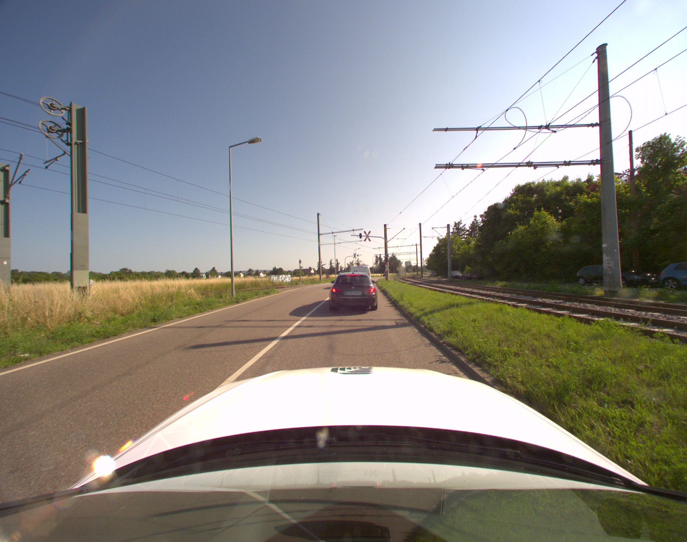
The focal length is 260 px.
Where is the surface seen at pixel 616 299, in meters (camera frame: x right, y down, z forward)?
(10.39, 1.15, 9.97)

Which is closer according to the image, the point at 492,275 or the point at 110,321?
the point at 110,321

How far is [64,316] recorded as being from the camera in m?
6.65

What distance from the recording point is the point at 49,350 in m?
5.00

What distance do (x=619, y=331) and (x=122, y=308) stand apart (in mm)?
12501

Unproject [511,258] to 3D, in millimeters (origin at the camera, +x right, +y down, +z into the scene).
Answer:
(18008, -1240, 28421)

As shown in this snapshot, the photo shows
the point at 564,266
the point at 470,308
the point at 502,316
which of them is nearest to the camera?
the point at 502,316

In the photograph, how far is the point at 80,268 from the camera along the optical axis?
8.80 m

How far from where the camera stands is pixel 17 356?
458 centimetres

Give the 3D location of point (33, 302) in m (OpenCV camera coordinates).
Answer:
(-8.94, 0.93, 7.31)

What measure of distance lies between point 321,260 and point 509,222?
85.9 ft

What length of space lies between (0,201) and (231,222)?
1129 centimetres

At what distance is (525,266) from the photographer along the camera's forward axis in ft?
89.0

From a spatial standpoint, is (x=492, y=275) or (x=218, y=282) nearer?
(x=218, y=282)

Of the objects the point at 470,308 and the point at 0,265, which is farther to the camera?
the point at 0,265

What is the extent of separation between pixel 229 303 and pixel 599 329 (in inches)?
483

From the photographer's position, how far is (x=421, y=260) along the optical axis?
59048mm

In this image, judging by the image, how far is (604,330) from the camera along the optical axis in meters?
4.09

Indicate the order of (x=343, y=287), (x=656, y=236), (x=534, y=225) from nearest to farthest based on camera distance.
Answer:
(x=343, y=287) < (x=656, y=236) < (x=534, y=225)

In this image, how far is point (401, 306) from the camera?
987 cm

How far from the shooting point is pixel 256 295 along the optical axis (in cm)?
1555

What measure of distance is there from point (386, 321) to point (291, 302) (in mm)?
6030

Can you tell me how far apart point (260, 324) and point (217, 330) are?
1.14 metres
